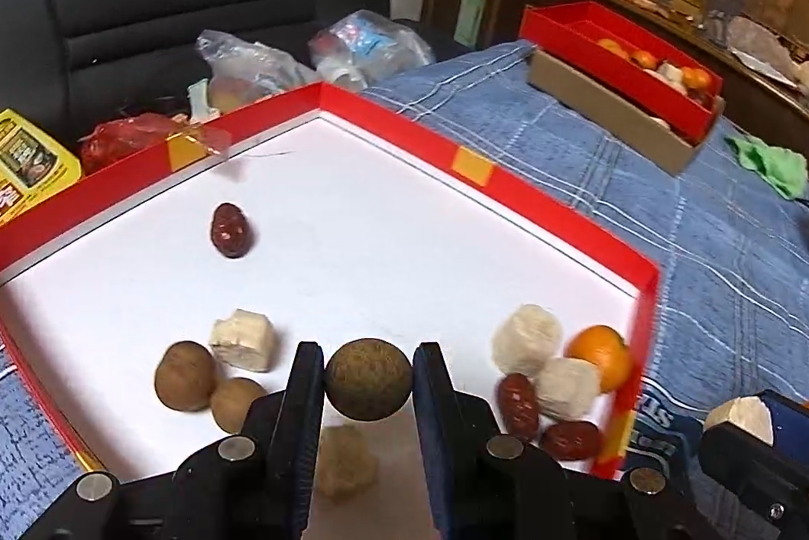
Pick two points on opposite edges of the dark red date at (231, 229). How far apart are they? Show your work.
Physical size: about 2.6 cm
Edges: (231, 204), (231, 258)
Size in the image = 258 - 204 = 54 px
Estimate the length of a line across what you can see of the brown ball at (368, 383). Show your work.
Physical size: about 2.1 cm
Edges: (368, 338), (368, 421)
Size in the image = 421 - 338 = 83 px
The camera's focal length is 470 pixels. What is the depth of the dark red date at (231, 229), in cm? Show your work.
Distance = focal length * physical size / size in the image = 470 * 2.6 / 54 = 22.6 cm
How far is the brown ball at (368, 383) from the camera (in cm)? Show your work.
Distance = focal length * physical size / size in the image = 470 * 2.1 / 83 = 11.9 cm
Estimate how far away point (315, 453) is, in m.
0.088
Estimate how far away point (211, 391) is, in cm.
15.3
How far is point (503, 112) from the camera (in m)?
0.409
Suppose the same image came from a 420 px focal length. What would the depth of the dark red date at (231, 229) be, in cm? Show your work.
Distance = focal length * physical size / size in the image = 420 * 2.6 / 54 = 20.2 cm
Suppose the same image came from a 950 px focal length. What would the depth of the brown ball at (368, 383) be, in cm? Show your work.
Distance = focal length * physical size / size in the image = 950 * 2.1 / 83 = 24.0 cm
